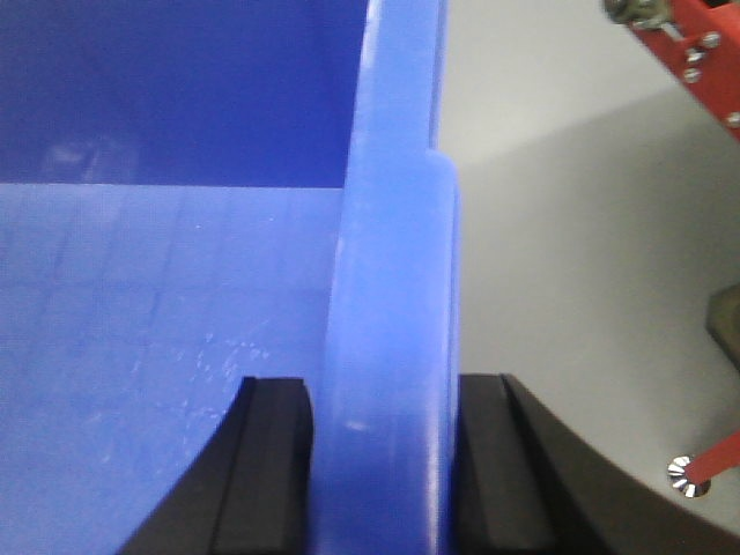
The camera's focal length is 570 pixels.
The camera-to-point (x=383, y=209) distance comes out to 3.7 in.
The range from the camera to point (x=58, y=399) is 10.7 in.
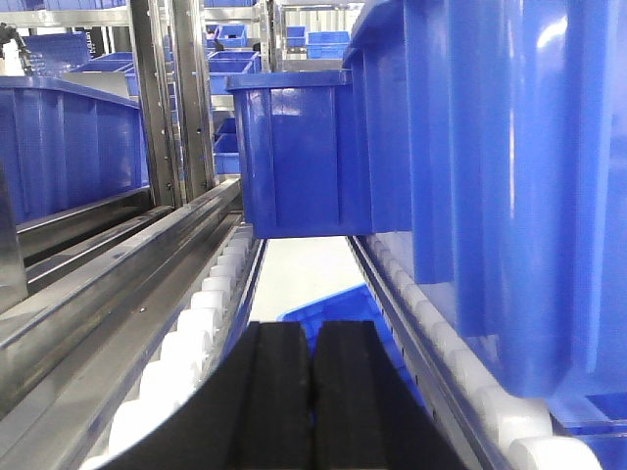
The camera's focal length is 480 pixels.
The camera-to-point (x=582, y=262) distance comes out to 6.9 in.
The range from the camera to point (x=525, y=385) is 7.7 in.
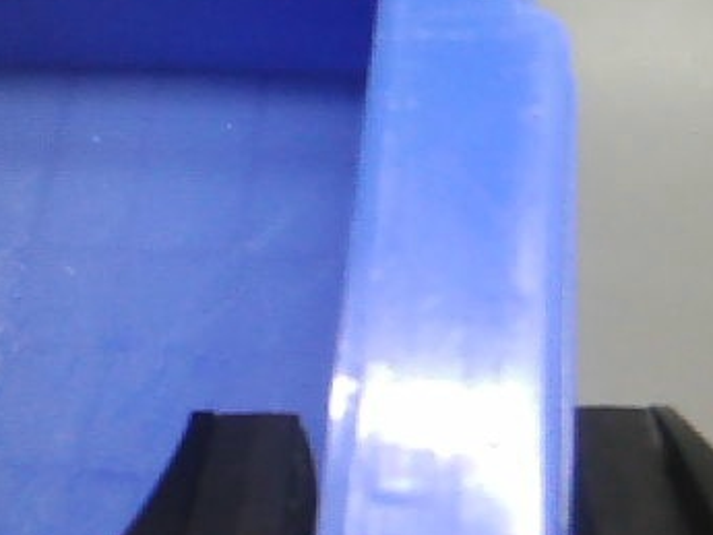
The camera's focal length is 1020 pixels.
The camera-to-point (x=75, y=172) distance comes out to 11.7 in.
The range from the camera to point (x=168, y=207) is 11.5 in.
